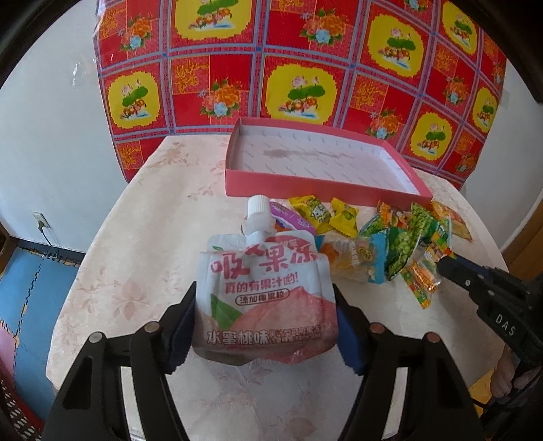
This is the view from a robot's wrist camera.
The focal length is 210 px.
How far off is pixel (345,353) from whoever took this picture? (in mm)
74
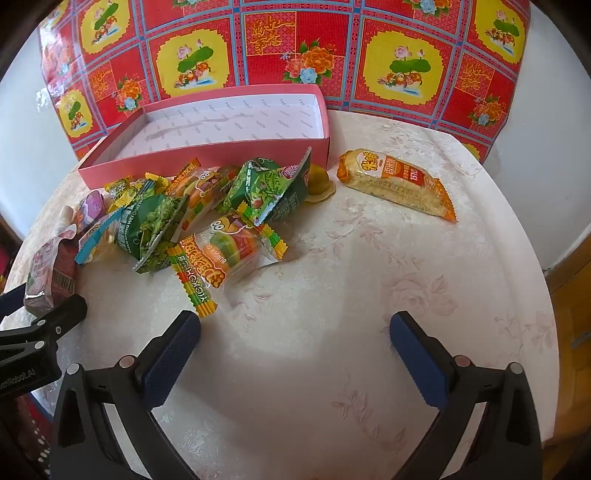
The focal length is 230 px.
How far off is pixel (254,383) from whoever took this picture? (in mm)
94
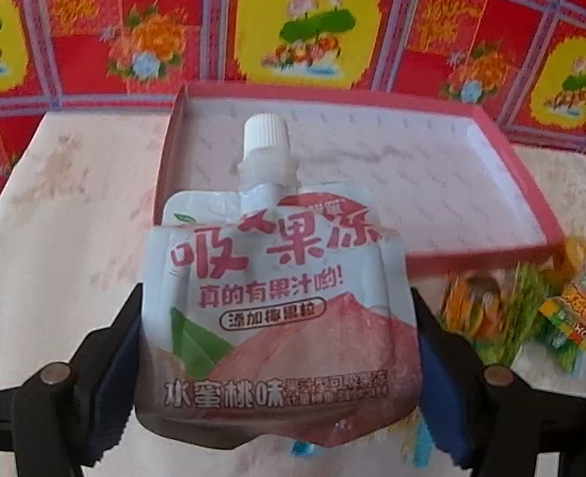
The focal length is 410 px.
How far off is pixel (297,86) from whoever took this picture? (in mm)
323
